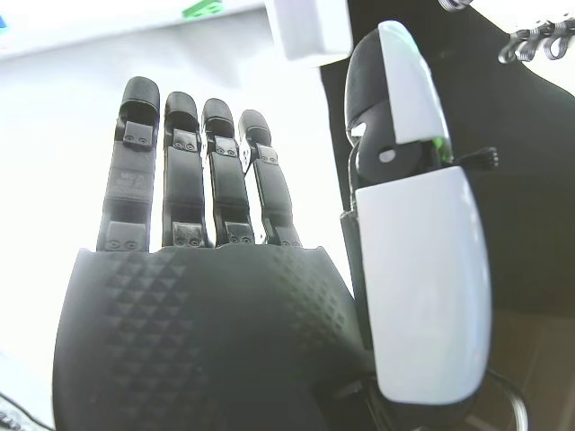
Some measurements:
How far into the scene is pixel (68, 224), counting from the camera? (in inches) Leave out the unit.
15
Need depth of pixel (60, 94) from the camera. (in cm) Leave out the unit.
36
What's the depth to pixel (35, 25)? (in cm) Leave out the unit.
30
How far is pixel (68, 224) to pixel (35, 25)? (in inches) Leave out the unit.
9
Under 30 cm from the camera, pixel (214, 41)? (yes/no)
No
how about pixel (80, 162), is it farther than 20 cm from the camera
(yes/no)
Yes
